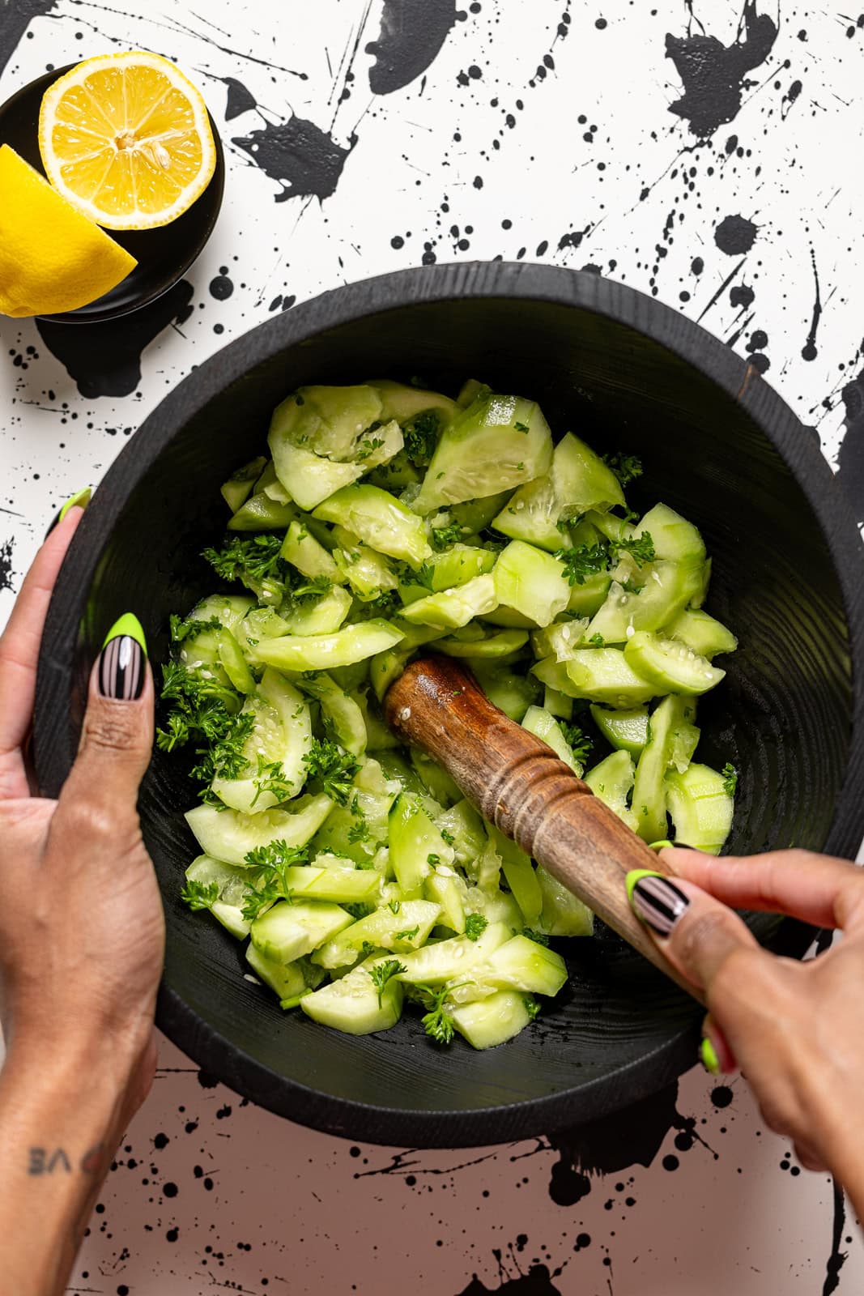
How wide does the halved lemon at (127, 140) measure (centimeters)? 6.1 centimeters wide.
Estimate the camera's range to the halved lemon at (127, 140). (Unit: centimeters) Approximately 58.6 centimeters.
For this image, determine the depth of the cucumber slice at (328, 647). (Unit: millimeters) Maybe 546 millimeters.
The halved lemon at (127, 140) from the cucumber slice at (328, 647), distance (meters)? 0.190 meters
